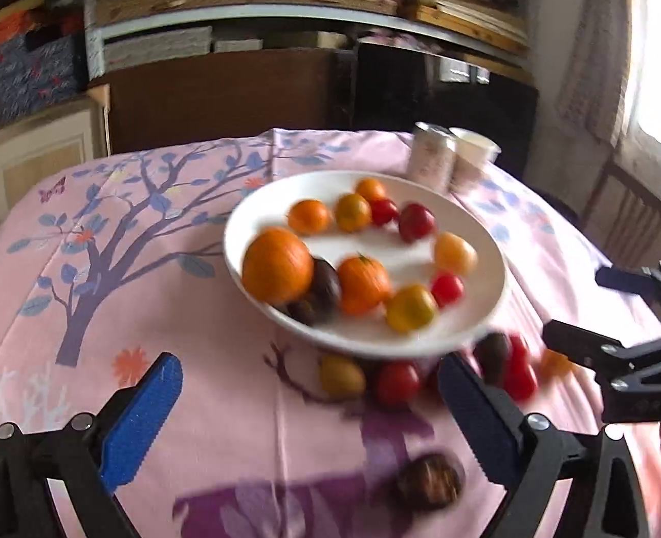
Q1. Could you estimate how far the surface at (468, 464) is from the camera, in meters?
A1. I'd say 0.158 meters.

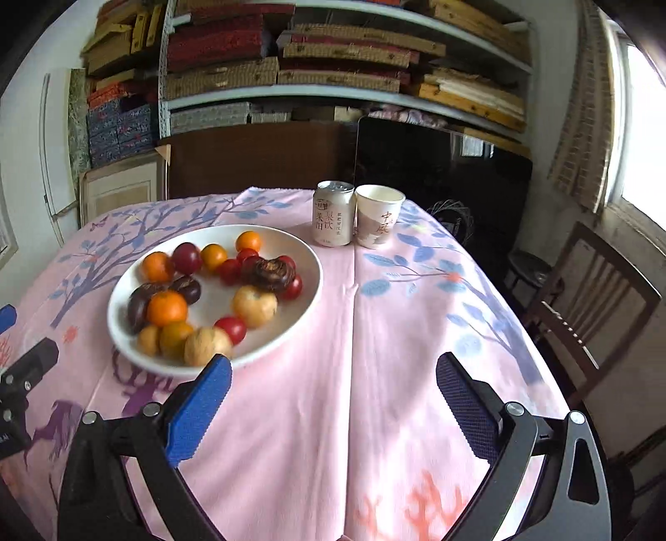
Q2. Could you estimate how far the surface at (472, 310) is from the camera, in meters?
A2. I'd say 0.275 meters.

